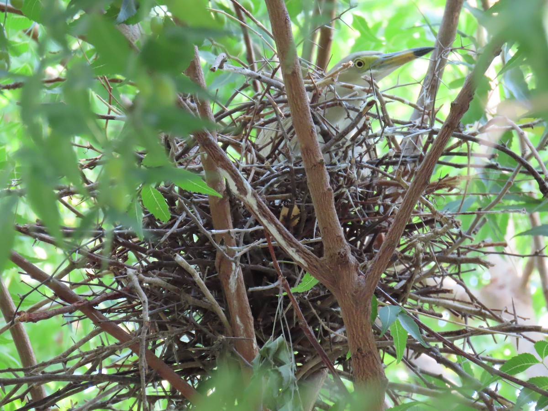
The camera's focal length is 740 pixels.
The brown branch @ x=228, y=239 has a depth from the camera of 64 cm.
